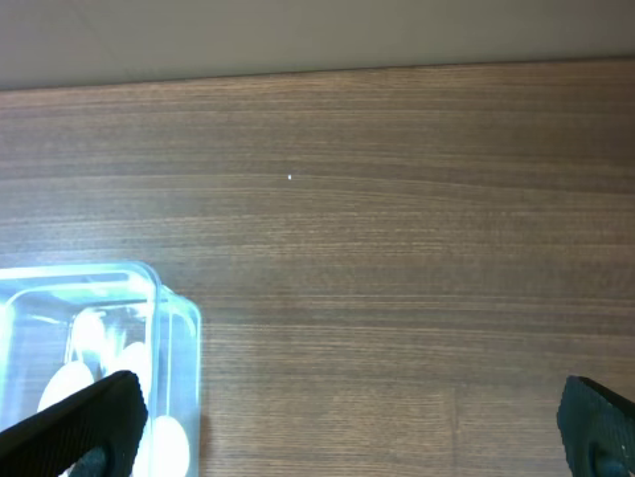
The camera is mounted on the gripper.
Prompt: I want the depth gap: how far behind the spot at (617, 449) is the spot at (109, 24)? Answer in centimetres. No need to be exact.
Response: About 29 cm.

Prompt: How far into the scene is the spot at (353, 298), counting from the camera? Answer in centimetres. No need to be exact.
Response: 35 cm, roughly.

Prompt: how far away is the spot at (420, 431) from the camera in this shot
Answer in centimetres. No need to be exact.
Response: It's about 32 cm away.

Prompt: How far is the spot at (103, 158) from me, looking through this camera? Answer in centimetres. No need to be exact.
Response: 41 cm from the camera.

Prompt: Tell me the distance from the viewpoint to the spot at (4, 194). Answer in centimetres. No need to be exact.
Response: Somewhere near 41 cm.

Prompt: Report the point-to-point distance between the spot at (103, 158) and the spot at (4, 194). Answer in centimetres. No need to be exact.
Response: I'd say 9 cm.

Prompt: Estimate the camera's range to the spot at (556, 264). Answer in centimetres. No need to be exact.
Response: The depth is 34 cm.

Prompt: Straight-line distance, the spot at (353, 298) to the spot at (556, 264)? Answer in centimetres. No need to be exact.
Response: About 17 cm.

